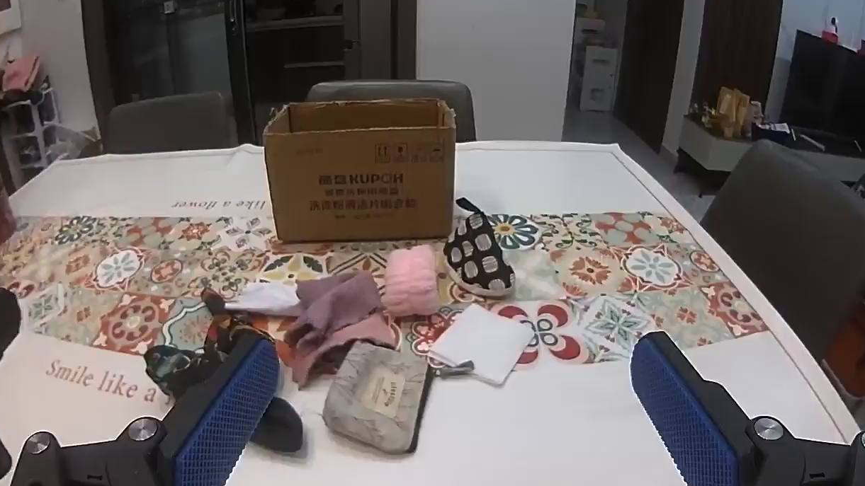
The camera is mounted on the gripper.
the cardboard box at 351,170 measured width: 23.0 cm
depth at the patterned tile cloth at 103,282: 44.5 cm
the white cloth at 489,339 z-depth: 41.6 cm
